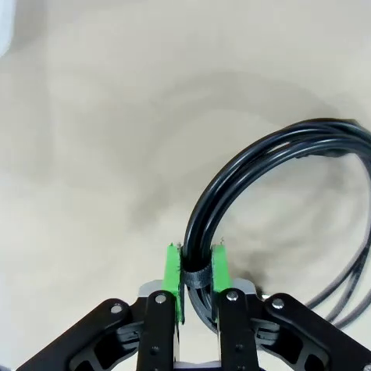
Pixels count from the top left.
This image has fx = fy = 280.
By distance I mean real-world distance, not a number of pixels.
Measured point to point, the point at (360, 246) and the point at (78, 278) are 9.5 in apart.
From where the picture was taken, the point at (360, 246) is about 8.0 in away.
From the viewpoint of this photo, the point at (98, 299) is 9.0 in away.
The distance from the camera to the point at (9, 341) is 10.5 in.
The depth of the point at (112, 275) is 8.6 in.
The straight-line distance between the point at (9, 341) and the point at (42, 278) is 5.9 in.
The photo places the point at (42, 278) at a depth of 8.8 in.
distance from the point at (112, 275) to the point at (300, 318) is roughly 6.6 in
